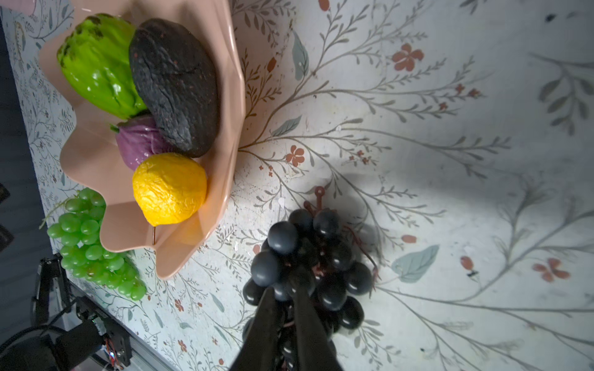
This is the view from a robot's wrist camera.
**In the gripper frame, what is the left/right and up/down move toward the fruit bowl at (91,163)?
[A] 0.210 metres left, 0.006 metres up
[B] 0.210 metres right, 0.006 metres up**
A

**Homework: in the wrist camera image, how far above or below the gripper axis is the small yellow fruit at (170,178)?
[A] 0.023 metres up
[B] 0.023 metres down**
A

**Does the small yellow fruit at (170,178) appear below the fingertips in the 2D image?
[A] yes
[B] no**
B

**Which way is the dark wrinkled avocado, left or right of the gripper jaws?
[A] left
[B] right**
A

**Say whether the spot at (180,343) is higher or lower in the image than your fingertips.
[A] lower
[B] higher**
A

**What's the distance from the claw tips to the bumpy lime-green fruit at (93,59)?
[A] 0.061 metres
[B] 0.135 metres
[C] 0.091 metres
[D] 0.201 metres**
D

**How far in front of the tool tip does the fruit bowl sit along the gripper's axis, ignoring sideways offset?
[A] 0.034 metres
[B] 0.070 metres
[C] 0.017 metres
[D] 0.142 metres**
D

